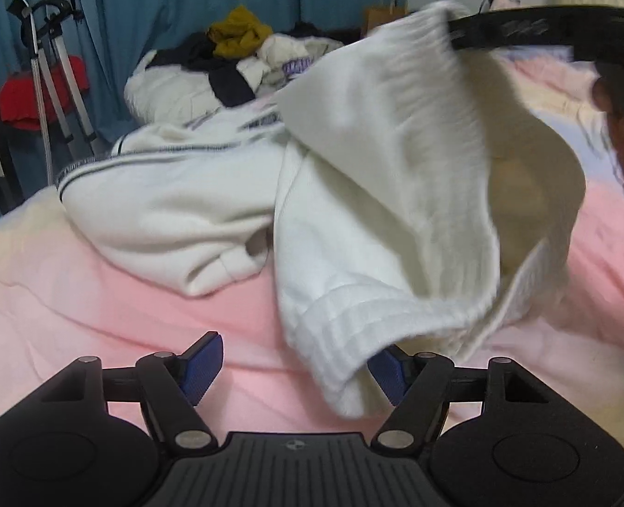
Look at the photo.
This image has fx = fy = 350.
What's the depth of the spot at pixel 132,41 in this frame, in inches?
42 in.
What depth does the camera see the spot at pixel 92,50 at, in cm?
98 cm.
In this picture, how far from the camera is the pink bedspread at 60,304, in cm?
25 cm.
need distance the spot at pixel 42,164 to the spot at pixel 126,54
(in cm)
56 cm.
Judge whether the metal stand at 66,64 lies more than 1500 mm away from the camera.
No.
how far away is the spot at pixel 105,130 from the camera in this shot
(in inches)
45 in.
